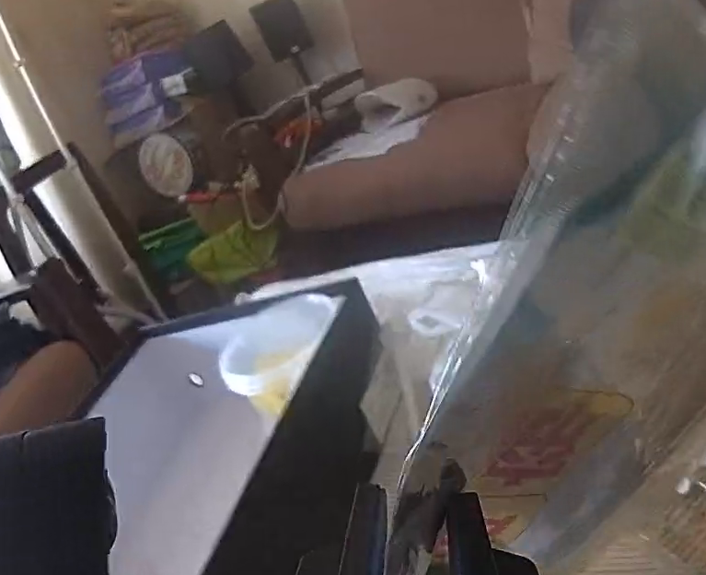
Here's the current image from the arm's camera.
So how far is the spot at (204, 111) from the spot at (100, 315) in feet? 3.3 feet
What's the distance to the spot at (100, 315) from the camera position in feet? 3.8 feet
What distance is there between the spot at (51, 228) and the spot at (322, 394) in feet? 5.0 feet
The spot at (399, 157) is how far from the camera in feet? 4.0 feet
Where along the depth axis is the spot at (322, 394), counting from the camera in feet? 1.3 feet
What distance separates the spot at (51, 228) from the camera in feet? 5.3 feet
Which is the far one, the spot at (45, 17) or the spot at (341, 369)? The spot at (45, 17)
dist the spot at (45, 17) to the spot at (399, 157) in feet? 5.0 feet
